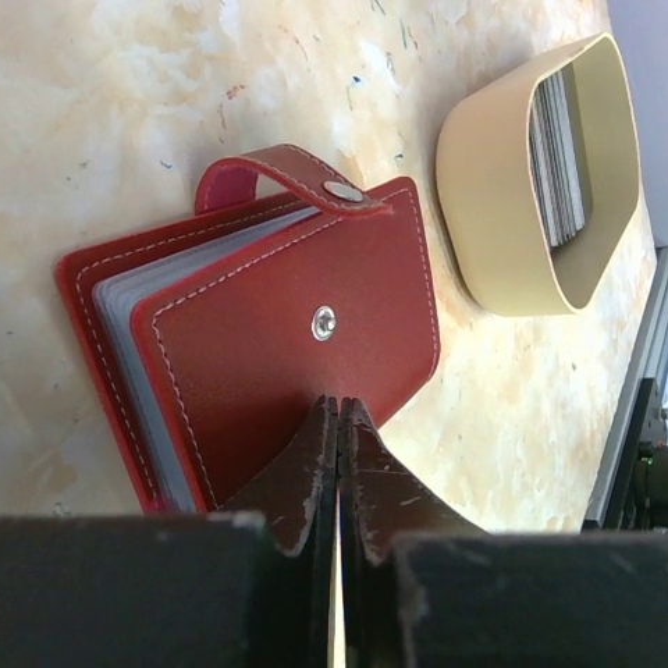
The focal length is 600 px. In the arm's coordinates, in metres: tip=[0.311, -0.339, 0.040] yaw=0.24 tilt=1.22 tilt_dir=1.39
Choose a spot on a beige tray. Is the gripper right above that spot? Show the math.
Beige tray: pixel (526, 281)
Where the gripper would land: (258, 414)
Gap right in the picture: about 0.115 m
Gap up in the picture: about 0.055 m
Picture right, in the arm's axes = (cos(yaw), sin(yaw)) = (cos(0.24), sin(0.24)) = (0.971, 0.238)
Picture up, in the arm's axes = (-sin(yaw), cos(yaw)) = (-0.238, 0.971)
Move = gap right * picture right + gap up * picture up = 0.115 * (0.971, 0.238) + 0.055 * (-0.238, 0.971) = (0.099, 0.081) m
Target = tip + move = (0.311, -0.339) + (0.099, 0.081) = (0.410, -0.258) m
Distance to move = sqrt(0.099^2 + 0.081^2) = 0.128 m
Lined up (within 0.02 m)? 0.128 >= 0.02, so no
